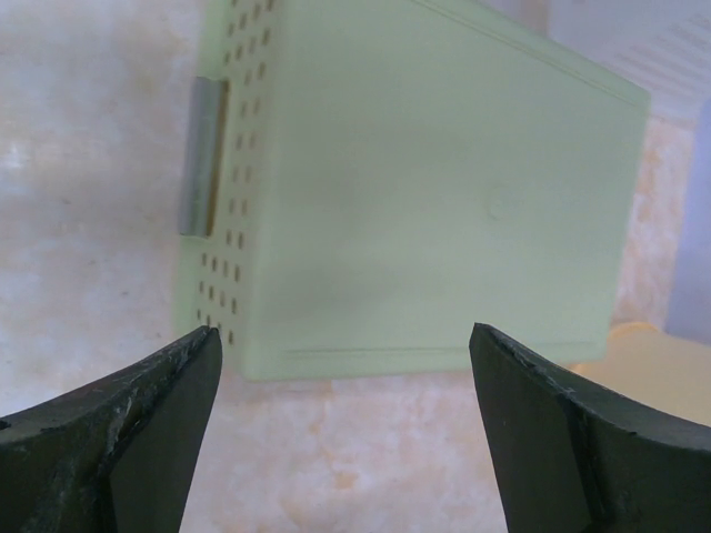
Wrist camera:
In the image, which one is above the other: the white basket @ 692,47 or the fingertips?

The white basket @ 692,47 appears above the fingertips in the image.

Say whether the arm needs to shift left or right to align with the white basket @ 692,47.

Confirmed: right.

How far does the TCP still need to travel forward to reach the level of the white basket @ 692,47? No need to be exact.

11 in forward.

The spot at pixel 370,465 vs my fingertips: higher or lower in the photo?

The spot at pixel 370,465 is lower in the photo.

